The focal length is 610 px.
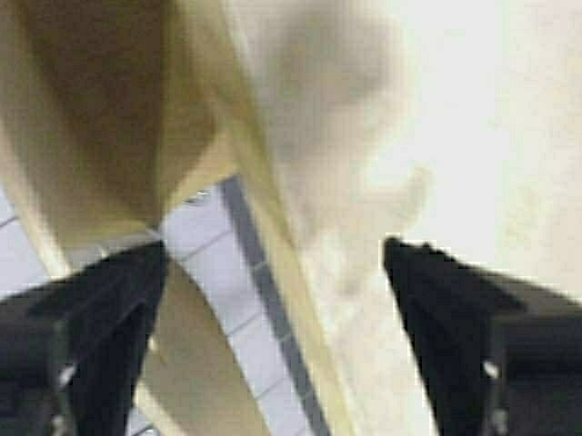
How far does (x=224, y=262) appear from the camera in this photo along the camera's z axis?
49.32 inches

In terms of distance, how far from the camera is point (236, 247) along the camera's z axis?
1.251 m

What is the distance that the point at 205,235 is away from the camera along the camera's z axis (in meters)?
1.191

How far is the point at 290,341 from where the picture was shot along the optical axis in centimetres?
144.9

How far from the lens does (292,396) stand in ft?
4.970

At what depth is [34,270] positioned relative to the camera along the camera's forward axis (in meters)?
1.012

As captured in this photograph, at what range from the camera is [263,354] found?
1.404m
